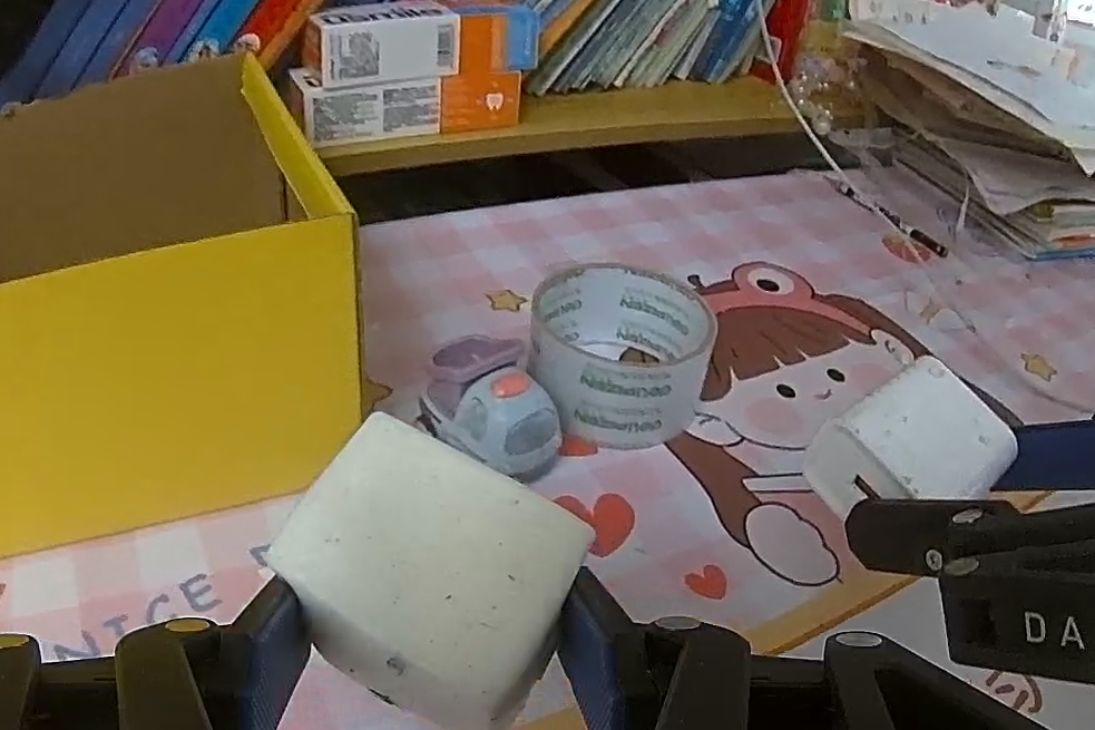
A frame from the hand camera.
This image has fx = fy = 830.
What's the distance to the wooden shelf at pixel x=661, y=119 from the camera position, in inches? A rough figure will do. 23 inches
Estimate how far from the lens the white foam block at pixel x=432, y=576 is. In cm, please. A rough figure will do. 14 centimeters
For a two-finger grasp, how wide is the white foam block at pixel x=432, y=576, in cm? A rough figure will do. 5 centimeters
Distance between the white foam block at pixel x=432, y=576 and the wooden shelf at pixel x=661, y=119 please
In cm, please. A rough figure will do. 52 centimeters
